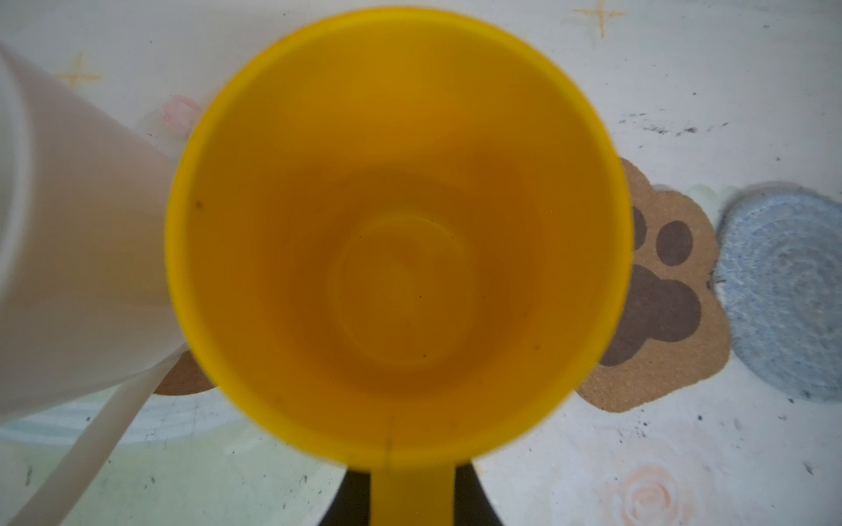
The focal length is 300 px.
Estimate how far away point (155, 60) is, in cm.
18.0
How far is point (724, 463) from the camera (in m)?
0.151
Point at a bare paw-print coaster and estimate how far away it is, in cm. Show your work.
Position in the image: (668, 349)
Endpoints: (647, 401), (687, 197)
Size in pixels = sqrt((687 - 647)^2 + (401 - 197)^2) = 208 px
Actual size ≈ 10.8 cm
Distance from the camera = focal length * actual size / size in pixels = 300 * 10.8 / 208 = 15.6 cm
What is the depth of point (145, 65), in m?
0.180
